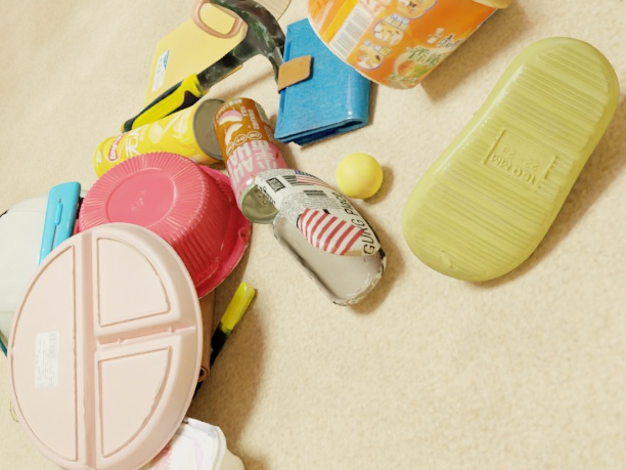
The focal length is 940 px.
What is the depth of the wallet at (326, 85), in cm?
91.3
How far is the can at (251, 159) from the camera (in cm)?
94.0
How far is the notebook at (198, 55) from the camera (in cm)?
120.6
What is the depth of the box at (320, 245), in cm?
79.6
